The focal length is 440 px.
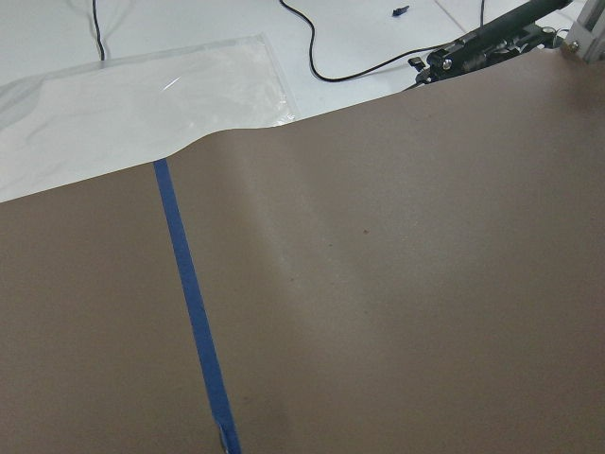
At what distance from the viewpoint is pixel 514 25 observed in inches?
19.72

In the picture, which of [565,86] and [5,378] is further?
[565,86]

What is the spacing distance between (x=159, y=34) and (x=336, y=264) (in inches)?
18.85

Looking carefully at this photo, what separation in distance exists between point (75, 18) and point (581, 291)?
0.697 m

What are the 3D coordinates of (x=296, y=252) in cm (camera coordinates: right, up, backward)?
(-0.4, -1.5, -29.3)

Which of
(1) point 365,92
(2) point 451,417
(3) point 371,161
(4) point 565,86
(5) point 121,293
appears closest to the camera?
(2) point 451,417

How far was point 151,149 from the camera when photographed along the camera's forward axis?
487 millimetres

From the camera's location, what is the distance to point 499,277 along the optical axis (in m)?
0.279

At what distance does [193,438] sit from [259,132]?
0.732 ft

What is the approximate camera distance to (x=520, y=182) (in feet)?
1.046

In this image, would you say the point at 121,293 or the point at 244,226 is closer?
the point at 121,293

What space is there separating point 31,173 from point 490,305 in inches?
18.28

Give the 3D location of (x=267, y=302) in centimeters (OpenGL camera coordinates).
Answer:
(-2.2, -4.5, -27.5)

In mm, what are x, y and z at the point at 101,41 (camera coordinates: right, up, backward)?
(-273, 255, -594)

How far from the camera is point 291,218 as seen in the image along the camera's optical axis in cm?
30.7

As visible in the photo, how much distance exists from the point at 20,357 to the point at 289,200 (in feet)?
0.637

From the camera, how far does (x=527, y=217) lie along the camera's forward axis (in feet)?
0.993

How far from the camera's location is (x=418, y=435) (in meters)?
0.232

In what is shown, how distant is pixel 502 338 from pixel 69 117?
1.663 feet

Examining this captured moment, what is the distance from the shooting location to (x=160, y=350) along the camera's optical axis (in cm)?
26.0

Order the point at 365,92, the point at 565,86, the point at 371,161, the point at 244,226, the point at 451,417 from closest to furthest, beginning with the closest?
the point at 451,417 → the point at 244,226 → the point at 371,161 → the point at 565,86 → the point at 365,92

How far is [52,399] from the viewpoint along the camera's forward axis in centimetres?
24.7

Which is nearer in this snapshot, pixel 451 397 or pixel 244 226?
pixel 451 397
